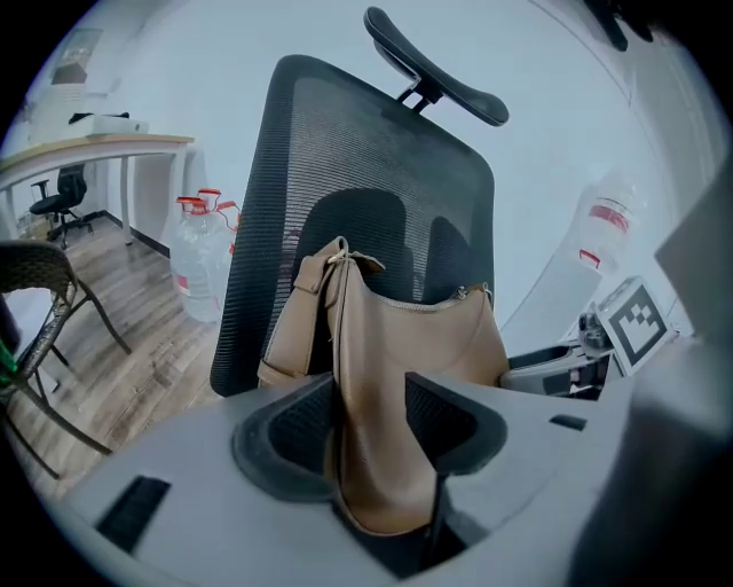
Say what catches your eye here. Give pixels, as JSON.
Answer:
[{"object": "mesh backrest", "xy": [345, 149]}, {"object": "desk", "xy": [93, 145]}, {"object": "bag", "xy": [389, 377]}]

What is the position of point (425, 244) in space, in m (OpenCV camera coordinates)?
(0.084, -0.069, 0.240)

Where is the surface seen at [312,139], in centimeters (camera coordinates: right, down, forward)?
(-6.9, -18.9, 16.7)

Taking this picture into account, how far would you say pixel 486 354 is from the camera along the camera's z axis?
0.159 metres

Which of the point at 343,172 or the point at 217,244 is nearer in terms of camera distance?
the point at 343,172

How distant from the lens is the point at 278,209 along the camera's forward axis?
14.5cm

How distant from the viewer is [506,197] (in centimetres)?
48.6

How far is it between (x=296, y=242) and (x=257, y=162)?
0.313 ft

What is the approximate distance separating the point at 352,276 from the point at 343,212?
0.107 m

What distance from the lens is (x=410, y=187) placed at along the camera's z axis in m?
0.229

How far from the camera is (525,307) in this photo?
686 mm

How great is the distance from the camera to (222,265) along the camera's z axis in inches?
15.98

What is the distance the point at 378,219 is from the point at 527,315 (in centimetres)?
93.9

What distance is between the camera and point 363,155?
0.196 metres

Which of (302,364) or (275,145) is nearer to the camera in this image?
(302,364)

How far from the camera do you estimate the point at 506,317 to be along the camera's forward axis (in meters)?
0.739

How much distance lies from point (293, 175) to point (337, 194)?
0.051 meters

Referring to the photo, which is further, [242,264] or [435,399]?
[242,264]
